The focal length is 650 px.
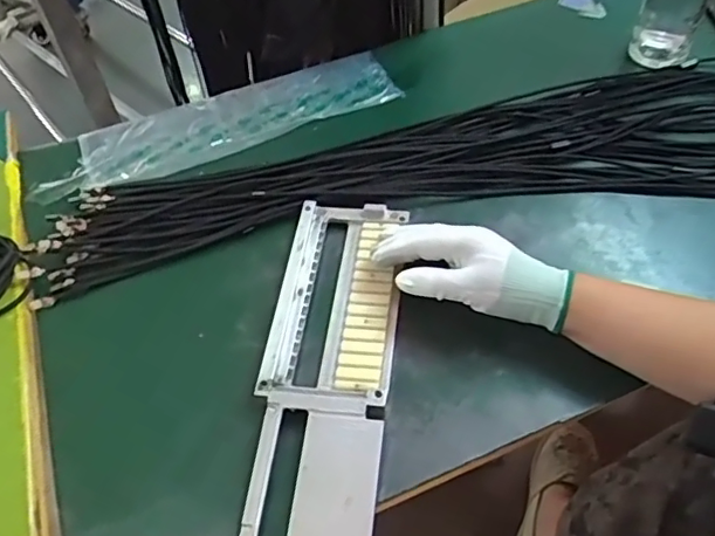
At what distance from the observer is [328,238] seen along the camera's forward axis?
1.968 feet

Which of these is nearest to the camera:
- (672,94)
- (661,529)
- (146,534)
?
(146,534)

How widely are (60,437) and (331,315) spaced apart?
0.731 ft

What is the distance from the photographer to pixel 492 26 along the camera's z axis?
0.801m

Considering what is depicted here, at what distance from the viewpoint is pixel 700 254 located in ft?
1.847

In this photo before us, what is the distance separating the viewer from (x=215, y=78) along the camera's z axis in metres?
1.234

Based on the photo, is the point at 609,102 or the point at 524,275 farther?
the point at 609,102

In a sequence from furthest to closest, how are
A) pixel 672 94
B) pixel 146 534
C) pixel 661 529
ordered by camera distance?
pixel 672 94
pixel 661 529
pixel 146 534

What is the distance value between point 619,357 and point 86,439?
40.3 centimetres

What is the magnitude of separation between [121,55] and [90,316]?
1.835 meters

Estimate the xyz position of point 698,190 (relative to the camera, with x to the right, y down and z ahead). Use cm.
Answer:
(32.4, -7.4, 61.0)

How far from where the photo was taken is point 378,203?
0.601 m

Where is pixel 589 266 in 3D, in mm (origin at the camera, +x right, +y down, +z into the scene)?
(204, -2, 567)

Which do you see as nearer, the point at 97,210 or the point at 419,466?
the point at 419,466

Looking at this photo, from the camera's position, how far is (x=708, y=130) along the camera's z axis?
2.147 ft

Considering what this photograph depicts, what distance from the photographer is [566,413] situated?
1.570ft

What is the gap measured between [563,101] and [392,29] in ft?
0.729

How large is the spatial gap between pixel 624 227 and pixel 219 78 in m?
0.876

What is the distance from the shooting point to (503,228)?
61.3cm

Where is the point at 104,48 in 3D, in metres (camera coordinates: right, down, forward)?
(-0.838, -0.728, 2.182)

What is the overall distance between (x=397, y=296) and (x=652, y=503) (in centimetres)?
33.8

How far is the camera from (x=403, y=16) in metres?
0.764

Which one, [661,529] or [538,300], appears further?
[661,529]
